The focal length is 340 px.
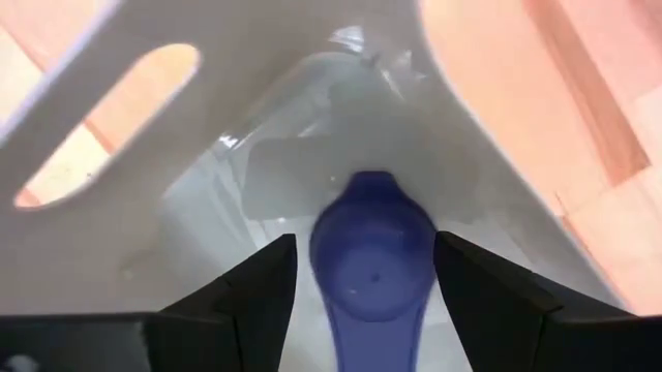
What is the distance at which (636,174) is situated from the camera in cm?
12.7

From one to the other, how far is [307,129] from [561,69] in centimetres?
9.6

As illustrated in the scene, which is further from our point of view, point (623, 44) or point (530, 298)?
point (623, 44)

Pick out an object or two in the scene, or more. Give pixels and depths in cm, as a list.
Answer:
- dark blue measuring cup (371, 259): 11.9 cm

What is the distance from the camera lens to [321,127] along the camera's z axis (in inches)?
5.18

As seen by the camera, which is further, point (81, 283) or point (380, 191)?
point (81, 283)

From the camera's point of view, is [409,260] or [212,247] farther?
[212,247]

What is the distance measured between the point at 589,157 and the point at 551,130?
0.018 metres

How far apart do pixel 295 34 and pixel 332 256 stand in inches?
3.31

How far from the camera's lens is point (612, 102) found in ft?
0.402

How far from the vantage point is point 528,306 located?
0.062m

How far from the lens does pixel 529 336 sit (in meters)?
0.062

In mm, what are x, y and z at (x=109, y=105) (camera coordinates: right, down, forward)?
(-94, -35, 138)

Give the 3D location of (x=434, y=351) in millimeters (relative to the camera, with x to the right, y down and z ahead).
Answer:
(45, 73, 150)

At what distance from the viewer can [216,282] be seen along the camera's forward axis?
0.231 feet

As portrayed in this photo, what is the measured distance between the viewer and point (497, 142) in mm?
129

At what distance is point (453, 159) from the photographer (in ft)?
0.431

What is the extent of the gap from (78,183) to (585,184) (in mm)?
212
